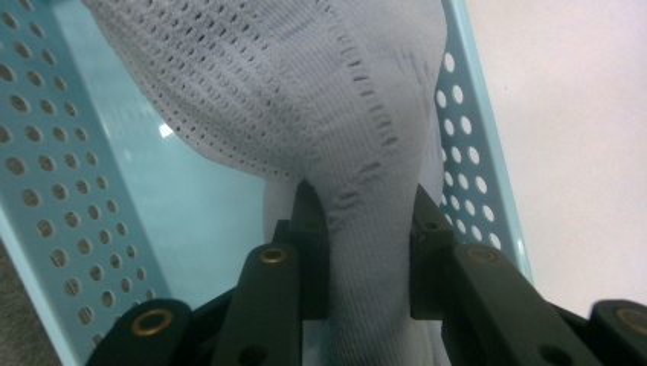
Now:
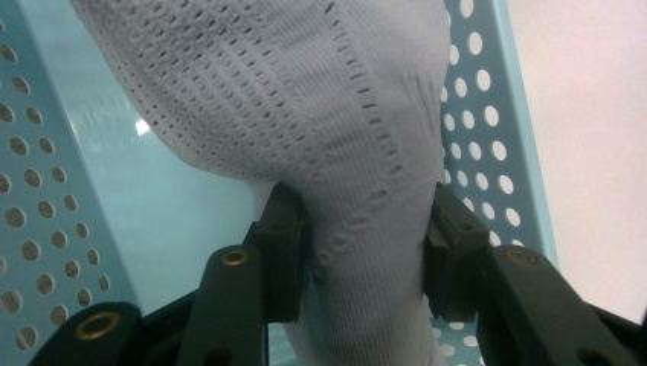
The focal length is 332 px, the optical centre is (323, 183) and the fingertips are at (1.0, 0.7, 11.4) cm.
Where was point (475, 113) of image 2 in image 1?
[453, 122]
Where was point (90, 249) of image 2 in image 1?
[129, 244]
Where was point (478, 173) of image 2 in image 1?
[460, 173]
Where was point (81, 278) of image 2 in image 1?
[123, 268]
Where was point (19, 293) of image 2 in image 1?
[77, 280]
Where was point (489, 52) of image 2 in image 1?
[459, 69]
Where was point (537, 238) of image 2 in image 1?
[508, 233]
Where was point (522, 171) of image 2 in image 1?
[492, 171]
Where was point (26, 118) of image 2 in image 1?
[75, 135]
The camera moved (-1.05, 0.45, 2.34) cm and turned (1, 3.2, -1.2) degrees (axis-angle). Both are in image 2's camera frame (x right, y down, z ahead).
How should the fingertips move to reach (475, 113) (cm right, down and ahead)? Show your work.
Match in image 1: (453, 122)
Lens distortion: small
With the camera's turn undone = (453, 122) rotated by (-1, -3.2, 1.2) degrees = (433, 132)
Shift in x = 433 − 475 = -42 px
Pixels from centre = 433 − 323 = 110 px
Depth = (focal length × move right − pixels from centre × move ahead) ÷ shift = (332 × (-1.05) − 110 × 2.34) ÷ (-42) = (-348.6 − 257.4) ÷ (-42) = -606 ÷ (-42) = 14.4 cm
Right of the camera = (x − centre x) × depth ÷ focal length = (475 − 323) × 14.4 ÷ 332 = 6.6 cm
Down from the camera = (y − centre y) × depth ÷ focal length = (113 − 183) × 14.4 ÷ 332 = -3.0 cm
From the fingertips = (right, down, depth) − fingertips = (6.6, -3.0, 14.4) − (1.0, 0.7, 11.4) = (5.6, -3.7, 3.0) cm
Between the fingers? no
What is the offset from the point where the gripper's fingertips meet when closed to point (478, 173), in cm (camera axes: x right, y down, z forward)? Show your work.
Match in image 1: (460, 173)
Lens distortion: small
With the camera's turn undone = (460, 173) rotated by (-1, -3.2, 1.2) degrees = (439, 182)
Shift in x = 439 − 478 = -39 px
Pixels from centre = 439 − 323 = 116 px
Depth = (focal length × move right − pixels from centre × move ahead) ÷ shift = (332 × (-1.05) − 116 × 2.34) ÷ (-39) = (-348.6 − 271.44) ÷ (-39) = -620.04 ÷ (-39) = 15.9 cm
Right of the camera = (x − centre x) × depth ÷ focal length = (478 − 323) × 15.9 ÷ 332 = 7.4 cm
Down from the camera = (y − centre y) × depth ÷ focal length = (173 − 183) × 15.9 ÷ 332 = -0.5 cm
From the fingertips = (right, down, depth) − fingertips = (7.4, -0.5, 15.9) − (1.0, 0.7, 11.4) = (6.4, -1.2, 4.5) cm
Between the fingers? no
